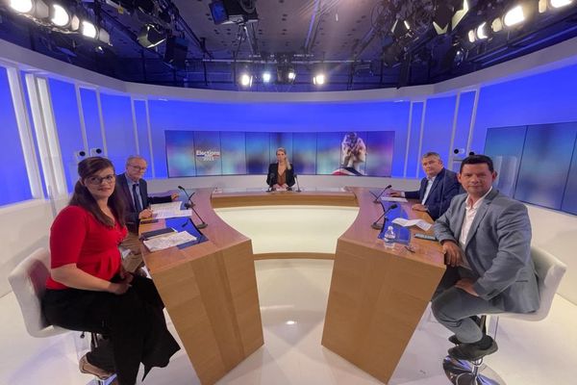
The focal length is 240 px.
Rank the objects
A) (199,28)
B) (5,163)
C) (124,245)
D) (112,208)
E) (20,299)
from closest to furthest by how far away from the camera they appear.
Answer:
(20,299)
(112,208)
(124,245)
(5,163)
(199,28)

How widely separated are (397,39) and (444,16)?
2.44 ft

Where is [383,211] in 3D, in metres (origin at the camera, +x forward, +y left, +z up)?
(2.53, -1.00, -0.20)

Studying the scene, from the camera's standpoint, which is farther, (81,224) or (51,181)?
(51,181)

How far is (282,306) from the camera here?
252 cm

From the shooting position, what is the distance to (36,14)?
216 centimetres

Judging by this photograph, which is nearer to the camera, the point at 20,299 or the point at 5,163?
the point at 20,299

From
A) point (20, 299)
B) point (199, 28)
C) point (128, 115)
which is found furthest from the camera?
point (128, 115)

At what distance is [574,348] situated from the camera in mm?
1978

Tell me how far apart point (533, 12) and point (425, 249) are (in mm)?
2581

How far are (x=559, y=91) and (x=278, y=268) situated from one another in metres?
4.47

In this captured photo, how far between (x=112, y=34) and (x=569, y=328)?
24.0ft

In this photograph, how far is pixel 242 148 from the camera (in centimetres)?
612

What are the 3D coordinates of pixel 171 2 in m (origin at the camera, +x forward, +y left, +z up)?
(3.15, 1.53, 2.49)

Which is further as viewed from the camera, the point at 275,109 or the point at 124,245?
the point at 275,109

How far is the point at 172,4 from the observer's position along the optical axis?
3.15 meters

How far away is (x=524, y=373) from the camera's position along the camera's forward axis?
5.74ft

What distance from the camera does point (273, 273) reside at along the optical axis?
10.2 ft

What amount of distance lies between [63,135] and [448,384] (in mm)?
5680

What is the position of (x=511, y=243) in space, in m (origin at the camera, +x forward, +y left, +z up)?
(1.30, -1.20, -0.28)

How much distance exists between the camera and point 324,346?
1.98m

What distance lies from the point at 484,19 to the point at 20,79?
5.76m

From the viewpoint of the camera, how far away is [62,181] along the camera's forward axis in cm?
370
